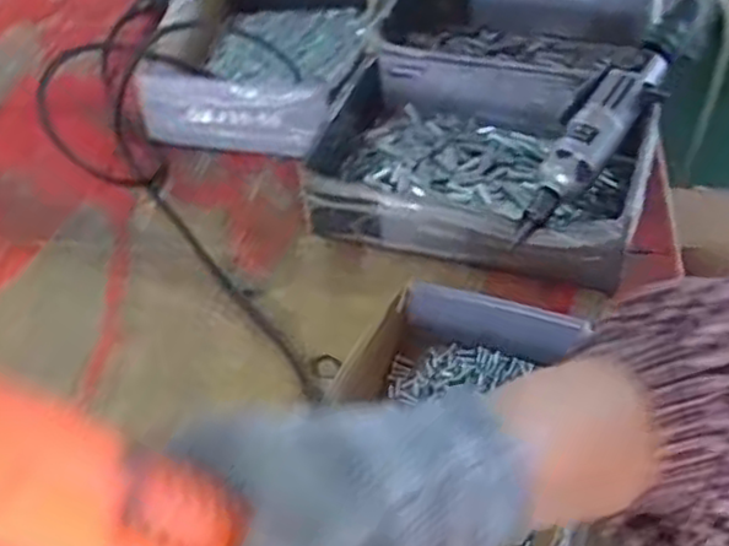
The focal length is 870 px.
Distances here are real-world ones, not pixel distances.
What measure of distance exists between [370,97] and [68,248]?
0.903 ft

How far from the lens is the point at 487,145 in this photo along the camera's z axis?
2.414 ft

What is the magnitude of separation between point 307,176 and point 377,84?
0.147m

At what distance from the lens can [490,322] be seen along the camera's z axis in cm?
54.9

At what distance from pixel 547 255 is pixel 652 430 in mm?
332

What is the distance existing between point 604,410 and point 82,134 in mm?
647

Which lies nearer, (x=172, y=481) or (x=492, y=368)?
(x=172, y=481)

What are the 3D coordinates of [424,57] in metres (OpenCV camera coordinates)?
(0.051, -0.183, 0.744)

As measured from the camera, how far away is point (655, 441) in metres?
0.280

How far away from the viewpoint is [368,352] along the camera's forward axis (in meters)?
0.527

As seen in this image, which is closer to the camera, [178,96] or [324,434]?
[324,434]

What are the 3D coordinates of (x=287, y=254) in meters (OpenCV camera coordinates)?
(-0.058, -0.014, 0.666)

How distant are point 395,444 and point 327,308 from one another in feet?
1.313

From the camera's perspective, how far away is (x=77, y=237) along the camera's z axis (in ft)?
2.250

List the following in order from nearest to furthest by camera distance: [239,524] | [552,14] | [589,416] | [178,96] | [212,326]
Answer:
[239,524], [589,416], [212,326], [178,96], [552,14]

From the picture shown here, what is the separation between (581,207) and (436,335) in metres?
0.176

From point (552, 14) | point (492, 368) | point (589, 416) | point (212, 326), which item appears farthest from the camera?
point (552, 14)

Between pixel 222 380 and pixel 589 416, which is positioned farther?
pixel 222 380

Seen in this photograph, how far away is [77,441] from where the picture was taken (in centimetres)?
21.6

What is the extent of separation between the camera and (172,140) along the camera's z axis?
2.558 feet

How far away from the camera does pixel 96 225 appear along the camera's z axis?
69.9cm

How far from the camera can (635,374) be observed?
0.283 metres

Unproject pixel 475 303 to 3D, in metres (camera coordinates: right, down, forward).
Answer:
(0.070, 0.019, 0.545)
